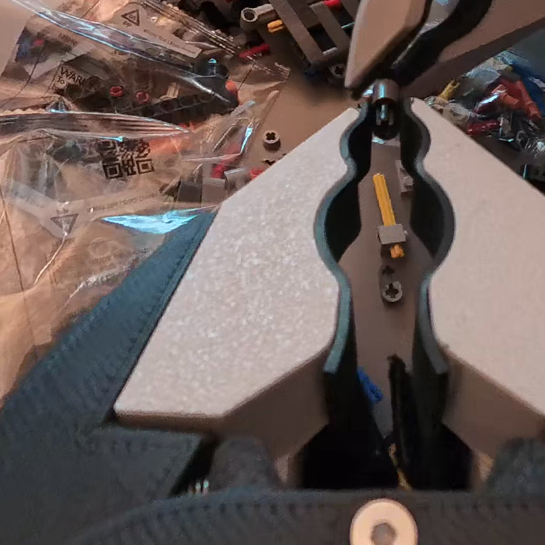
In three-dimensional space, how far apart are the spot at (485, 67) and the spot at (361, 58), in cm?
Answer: ~13.4cm.
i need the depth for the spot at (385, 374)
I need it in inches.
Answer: ~7.6in.
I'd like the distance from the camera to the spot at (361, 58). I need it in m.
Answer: ~0.139m.
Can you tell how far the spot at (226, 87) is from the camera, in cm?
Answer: ~23.5cm.
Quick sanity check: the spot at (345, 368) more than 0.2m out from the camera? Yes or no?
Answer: No.
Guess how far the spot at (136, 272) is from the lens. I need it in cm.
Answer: ~9.1cm.
